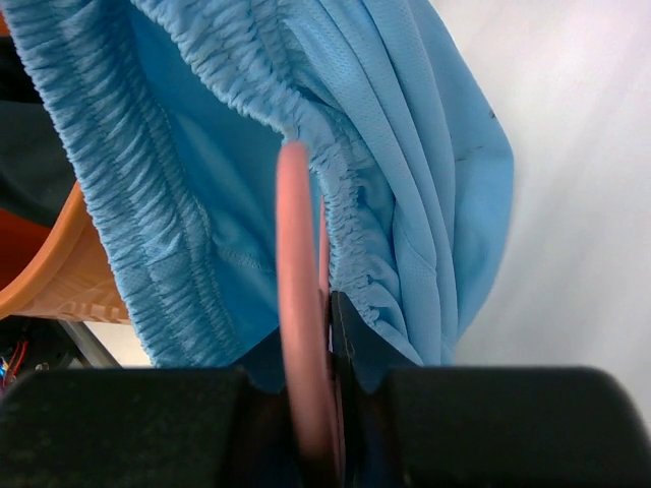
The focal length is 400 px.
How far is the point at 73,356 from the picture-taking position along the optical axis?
41.4cm

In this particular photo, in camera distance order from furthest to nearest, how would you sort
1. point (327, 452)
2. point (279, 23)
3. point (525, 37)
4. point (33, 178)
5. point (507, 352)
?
1. point (525, 37)
2. point (33, 178)
3. point (507, 352)
4. point (279, 23)
5. point (327, 452)

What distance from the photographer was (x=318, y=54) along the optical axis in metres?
0.14

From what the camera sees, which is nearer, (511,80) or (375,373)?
(375,373)

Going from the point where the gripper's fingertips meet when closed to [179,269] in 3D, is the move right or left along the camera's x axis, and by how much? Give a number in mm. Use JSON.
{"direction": "left", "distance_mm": 59}

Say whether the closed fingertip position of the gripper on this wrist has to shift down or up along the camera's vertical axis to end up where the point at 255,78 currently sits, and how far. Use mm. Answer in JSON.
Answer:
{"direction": "up", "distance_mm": 74}

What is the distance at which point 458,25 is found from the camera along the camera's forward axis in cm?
35.9

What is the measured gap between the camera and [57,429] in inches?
1.22

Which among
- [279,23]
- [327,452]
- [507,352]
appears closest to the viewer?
[327,452]

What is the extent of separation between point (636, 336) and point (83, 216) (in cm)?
33.6

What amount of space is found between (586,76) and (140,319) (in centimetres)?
34.6

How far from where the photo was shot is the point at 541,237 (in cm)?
27.7

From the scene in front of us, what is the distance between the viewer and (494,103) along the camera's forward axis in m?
0.32

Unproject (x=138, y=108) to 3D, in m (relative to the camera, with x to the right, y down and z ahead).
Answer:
(-0.069, -0.051, 0.143)

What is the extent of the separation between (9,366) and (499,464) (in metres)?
0.56

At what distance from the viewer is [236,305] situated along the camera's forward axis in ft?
0.61

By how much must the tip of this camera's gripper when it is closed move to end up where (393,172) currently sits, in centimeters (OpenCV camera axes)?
(2.9, -5.2, 2.1)

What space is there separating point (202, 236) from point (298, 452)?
11.4cm

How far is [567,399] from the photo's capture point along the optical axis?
0.03 m

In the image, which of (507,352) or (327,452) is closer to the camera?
(327,452)

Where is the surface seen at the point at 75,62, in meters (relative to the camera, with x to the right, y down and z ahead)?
(-0.080, -0.059, 0.124)

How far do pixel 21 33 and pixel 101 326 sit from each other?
363 mm

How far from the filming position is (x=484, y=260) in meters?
0.28

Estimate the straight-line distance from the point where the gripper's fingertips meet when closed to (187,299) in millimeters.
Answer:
59

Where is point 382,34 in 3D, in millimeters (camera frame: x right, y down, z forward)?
(20, -81, 150)

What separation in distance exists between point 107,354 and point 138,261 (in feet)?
1.01
